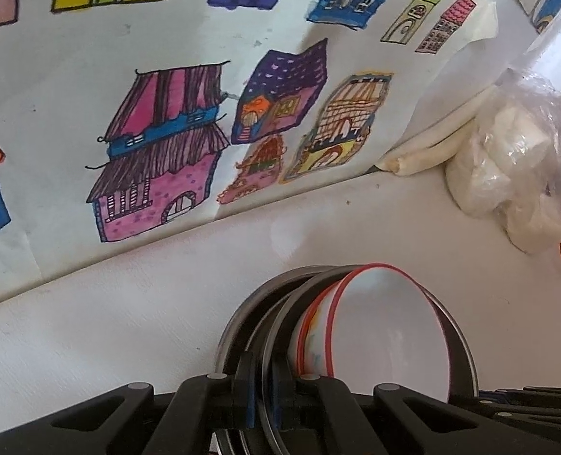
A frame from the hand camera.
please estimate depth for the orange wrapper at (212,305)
I can't answer that: there isn't an orange wrapper in the photo.
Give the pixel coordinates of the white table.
(69,329)
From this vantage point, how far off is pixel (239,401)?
~9.6 centimetres
